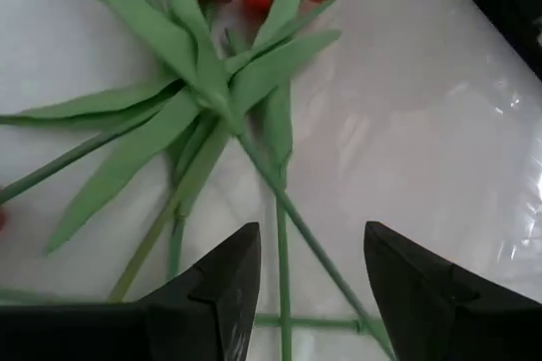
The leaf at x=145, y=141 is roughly 1.3 cm across.
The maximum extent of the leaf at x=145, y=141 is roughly 7.8 cm.
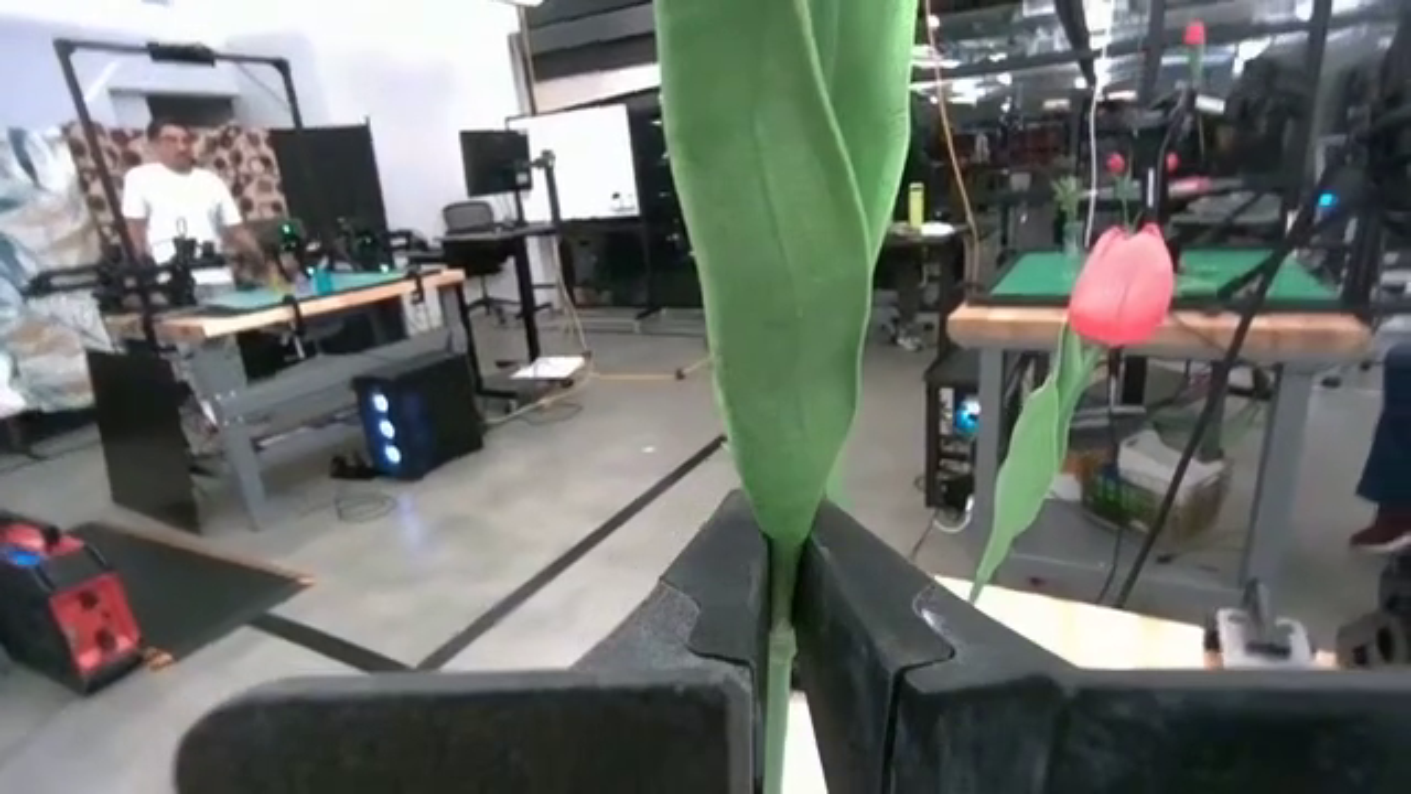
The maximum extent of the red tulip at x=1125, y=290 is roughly 4.8 cm.
